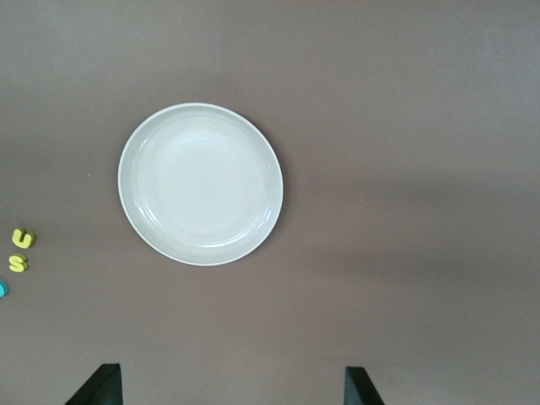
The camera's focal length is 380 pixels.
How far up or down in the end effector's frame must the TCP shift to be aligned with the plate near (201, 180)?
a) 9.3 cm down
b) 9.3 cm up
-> b
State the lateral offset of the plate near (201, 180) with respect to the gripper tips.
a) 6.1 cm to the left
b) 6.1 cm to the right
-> a
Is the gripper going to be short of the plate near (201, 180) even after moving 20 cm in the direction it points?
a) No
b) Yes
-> b
